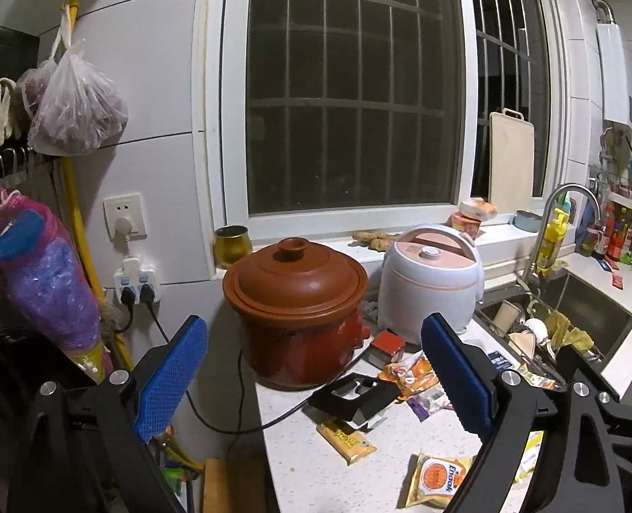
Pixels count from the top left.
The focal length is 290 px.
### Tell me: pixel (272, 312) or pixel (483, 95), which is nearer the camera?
pixel (272, 312)

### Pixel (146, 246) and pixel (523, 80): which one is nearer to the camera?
pixel (146, 246)

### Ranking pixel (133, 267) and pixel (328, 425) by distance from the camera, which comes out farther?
pixel (133, 267)

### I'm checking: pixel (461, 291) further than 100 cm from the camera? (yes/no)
no

